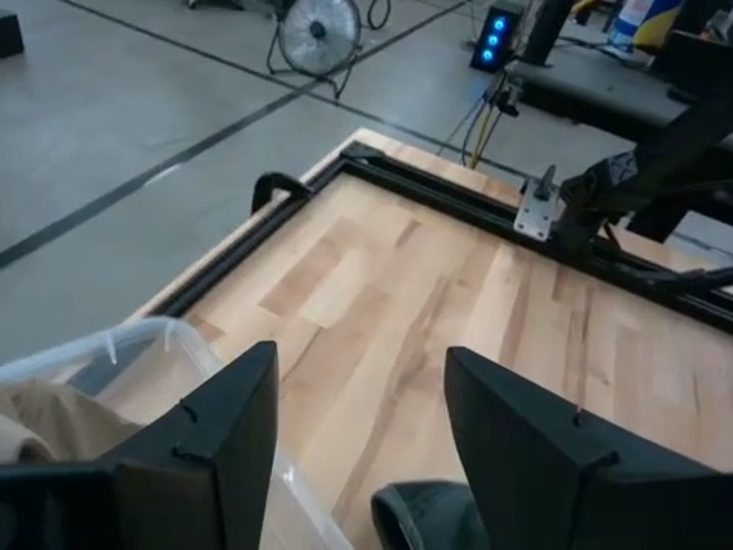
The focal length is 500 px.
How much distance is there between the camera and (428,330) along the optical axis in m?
0.59

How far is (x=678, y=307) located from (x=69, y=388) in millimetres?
808

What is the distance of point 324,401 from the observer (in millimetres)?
481

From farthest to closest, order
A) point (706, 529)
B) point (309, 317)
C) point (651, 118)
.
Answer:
1. point (651, 118)
2. point (309, 317)
3. point (706, 529)

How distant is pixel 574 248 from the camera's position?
76.1 centimetres

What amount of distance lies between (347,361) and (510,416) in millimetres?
456

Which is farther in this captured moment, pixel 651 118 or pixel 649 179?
pixel 651 118

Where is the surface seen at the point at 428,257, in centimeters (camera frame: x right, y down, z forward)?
(8.6, -2.5, 71.9)

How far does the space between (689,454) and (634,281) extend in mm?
301

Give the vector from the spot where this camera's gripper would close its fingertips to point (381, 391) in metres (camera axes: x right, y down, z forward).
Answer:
(0.013, 0.099, 0.395)

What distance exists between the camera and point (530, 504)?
74mm

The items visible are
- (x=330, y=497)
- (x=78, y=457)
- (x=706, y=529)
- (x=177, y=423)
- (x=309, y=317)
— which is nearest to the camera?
(x=706, y=529)

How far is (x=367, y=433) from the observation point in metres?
0.46

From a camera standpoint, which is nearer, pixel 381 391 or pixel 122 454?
pixel 122 454

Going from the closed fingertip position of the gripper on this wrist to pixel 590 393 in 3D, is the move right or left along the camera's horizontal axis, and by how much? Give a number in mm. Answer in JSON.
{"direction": "right", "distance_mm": 252}

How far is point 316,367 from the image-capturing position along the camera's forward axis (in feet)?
1.68

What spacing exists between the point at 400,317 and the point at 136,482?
1.866 ft

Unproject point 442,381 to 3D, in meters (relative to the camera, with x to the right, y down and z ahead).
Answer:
(0.079, 0.113, 0.534)

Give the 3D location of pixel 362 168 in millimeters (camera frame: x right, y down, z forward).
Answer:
(-8, -173, 812)

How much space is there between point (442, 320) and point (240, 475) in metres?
0.56

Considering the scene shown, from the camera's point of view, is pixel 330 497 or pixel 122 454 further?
pixel 330 497

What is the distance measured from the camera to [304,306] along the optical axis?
58.2cm

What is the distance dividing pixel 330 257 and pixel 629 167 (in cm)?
40.1

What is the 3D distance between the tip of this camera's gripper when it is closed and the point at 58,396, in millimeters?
229

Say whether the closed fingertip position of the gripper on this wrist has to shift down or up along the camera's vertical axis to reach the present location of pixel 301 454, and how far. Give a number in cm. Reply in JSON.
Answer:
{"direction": "down", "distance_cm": 13.7}

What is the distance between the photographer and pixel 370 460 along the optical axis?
1.441 ft

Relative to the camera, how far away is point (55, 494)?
0.110 ft
